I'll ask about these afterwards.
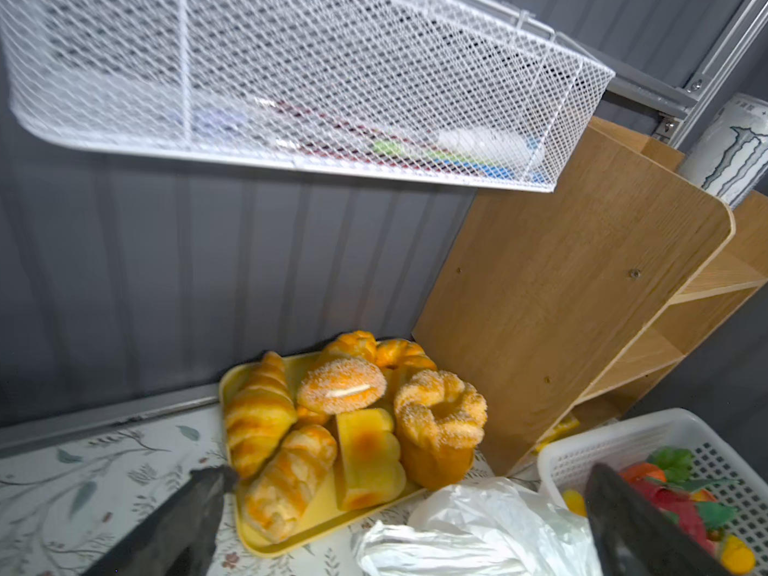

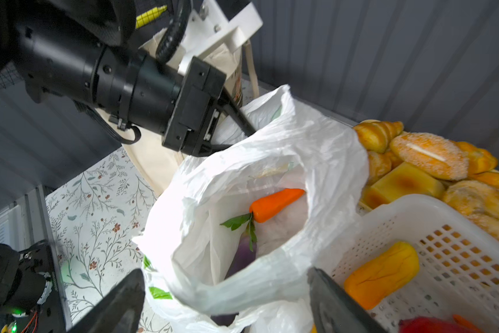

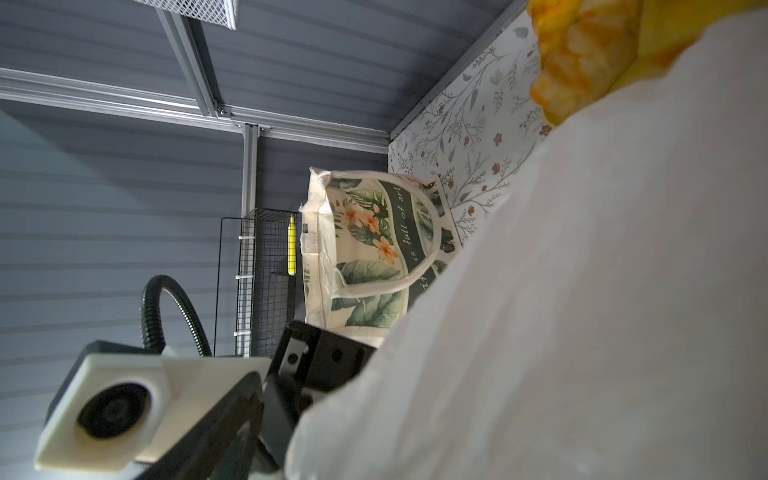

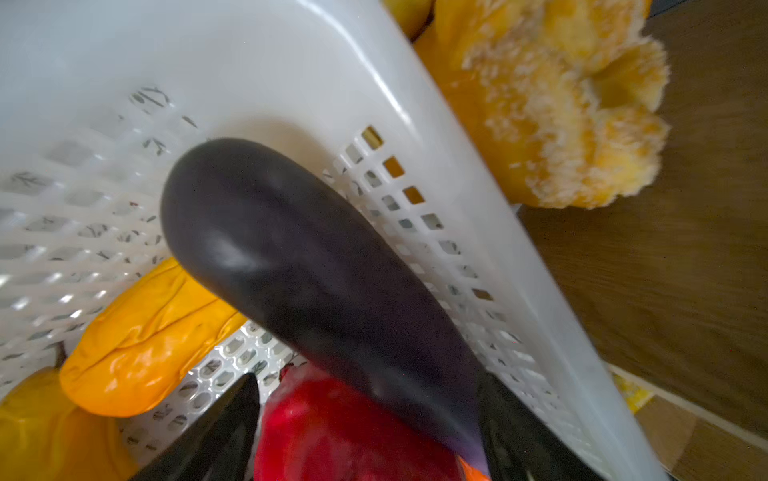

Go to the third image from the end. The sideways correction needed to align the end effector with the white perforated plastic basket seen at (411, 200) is 10.2 in to the right.
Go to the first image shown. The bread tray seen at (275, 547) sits 14.3 in from the gripper's fingertips.
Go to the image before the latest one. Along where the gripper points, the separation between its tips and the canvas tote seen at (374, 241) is 9.9 in.
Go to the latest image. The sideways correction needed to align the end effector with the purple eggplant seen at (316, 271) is 0.6 in to the left.
